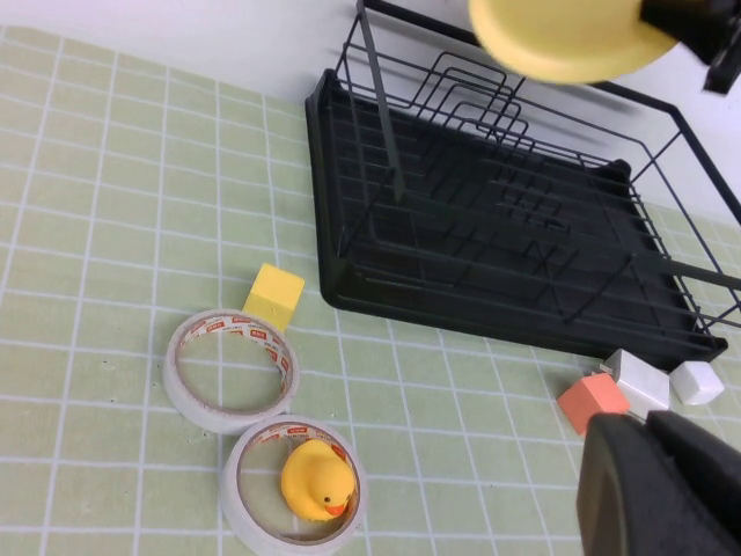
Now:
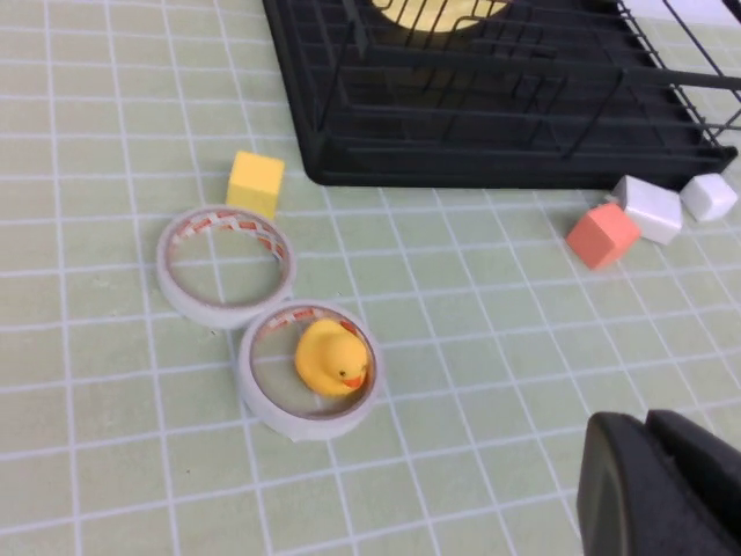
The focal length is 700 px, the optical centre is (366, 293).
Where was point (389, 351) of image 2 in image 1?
[374, 483]
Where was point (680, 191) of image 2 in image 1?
[670, 373]
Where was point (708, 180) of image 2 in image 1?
[697, 366]
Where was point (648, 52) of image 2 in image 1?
[653, 237]
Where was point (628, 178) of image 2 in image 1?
[622, 352]
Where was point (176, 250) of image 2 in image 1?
[186, 347]
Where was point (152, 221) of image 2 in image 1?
[168, 315]
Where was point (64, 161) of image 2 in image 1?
[97, 244]
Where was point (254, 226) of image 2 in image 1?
[264, 336]
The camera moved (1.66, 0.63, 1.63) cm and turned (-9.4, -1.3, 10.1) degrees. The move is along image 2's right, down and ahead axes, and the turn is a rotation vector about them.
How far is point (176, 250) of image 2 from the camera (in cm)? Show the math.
In image 1: (186, 347)
Lens distortion: small
Without the rotation = (186, 347) rotated by (9.4, 1.3, -10.1) degrees = (205, 262)
Parallax in x = 205 - 176 = 29 px
Pixels from centre = 205 - 366 = -161 px
Depth = (focal length * move right - pixels from centre * move ahead) / parallax = (700 * 1.66 - (-161) * 1.63) / 29 = (1162 - (-262.43)) / 29 = 1424.43 / 29 = 49.1 cm
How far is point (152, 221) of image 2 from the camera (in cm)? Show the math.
In image 1: (168, 315)
Lens distortion: small
Without the rotation = (168, 315) rotated by (9.4, 1.3, -10.1) degrees = (181, 234)
Parallax in x = 181 - 152 = 29 px
Pixels from centre = 181 - 366 = -185 px
Depth = (focal length * move right - pixels from centre * move ahead) / parallax = (700 * 1.66 - (-185) * 1.63) / 29 = (1162 - (-301.55)) / 29 = 1463.55 / 29 = 50.5 cm
